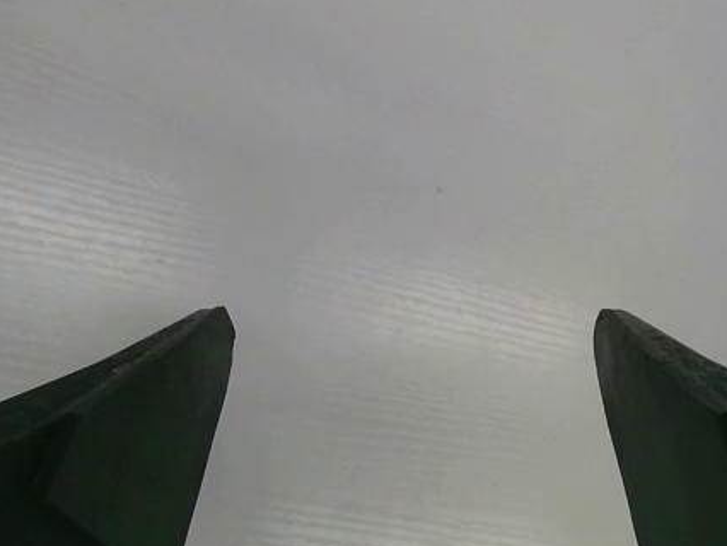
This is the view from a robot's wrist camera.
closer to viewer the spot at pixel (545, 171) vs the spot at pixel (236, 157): spot at pixel (236, 157)
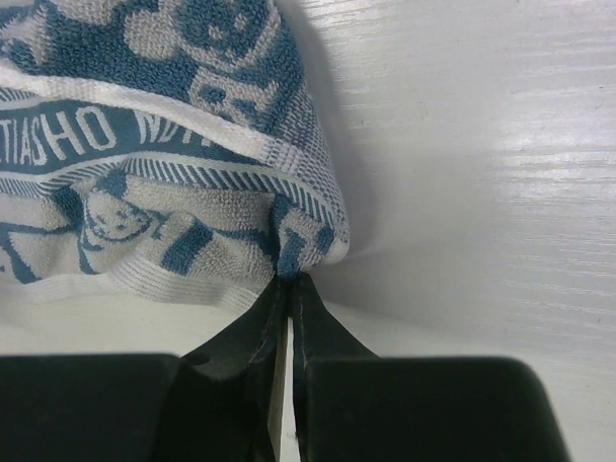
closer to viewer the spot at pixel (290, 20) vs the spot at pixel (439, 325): spot at pixel (290, 20)
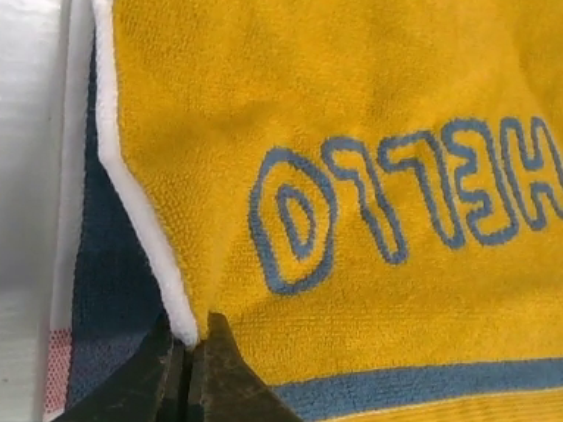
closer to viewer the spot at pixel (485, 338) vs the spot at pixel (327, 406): spot at pixel (327, 406)
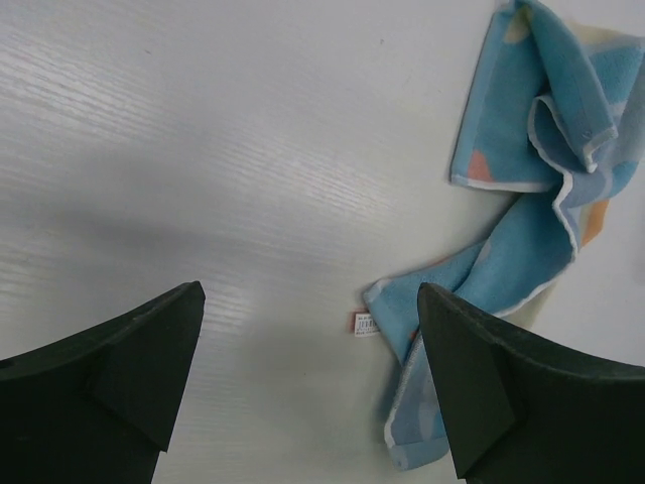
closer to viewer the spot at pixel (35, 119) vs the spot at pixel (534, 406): spot at pixel (534, 406)
